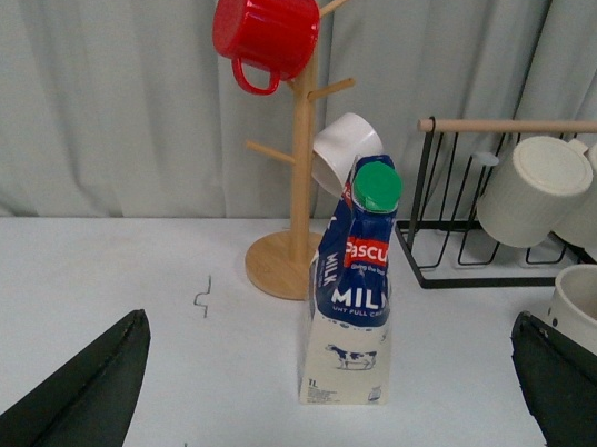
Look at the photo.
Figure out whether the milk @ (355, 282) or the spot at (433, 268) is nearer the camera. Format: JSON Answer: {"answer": "milk @ (355, 282)"}
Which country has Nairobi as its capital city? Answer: Kenya
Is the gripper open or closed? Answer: The gripper is open.
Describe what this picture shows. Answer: A milk carton with a green cap stands on a white table in front of a wooden mug tree holding a red mug and a white mug, with a black dish rack and more white cups to the right and a pale curtain behind.
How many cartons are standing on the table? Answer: There is one carton on the table.
